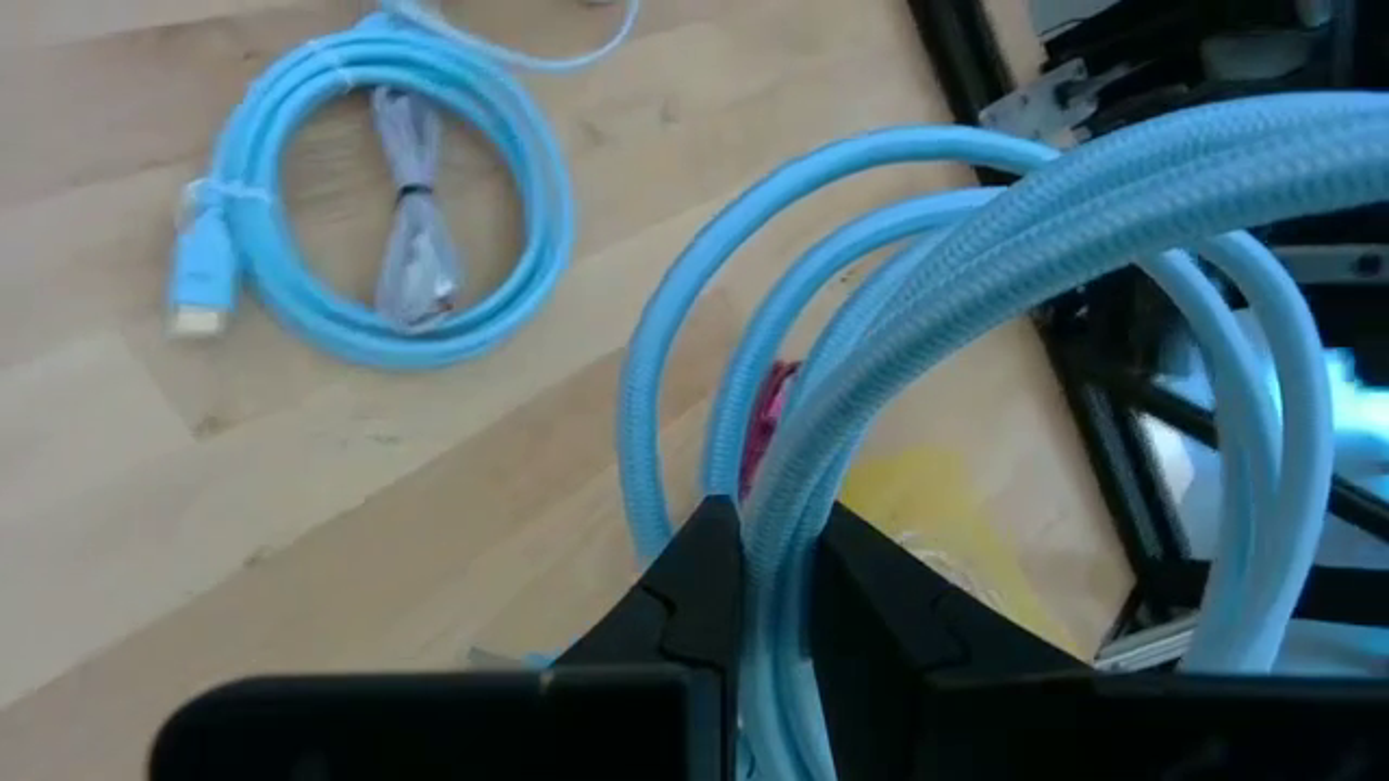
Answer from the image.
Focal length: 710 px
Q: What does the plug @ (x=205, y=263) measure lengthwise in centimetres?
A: 4.5
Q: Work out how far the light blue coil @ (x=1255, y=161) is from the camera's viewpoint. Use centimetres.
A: 6.5
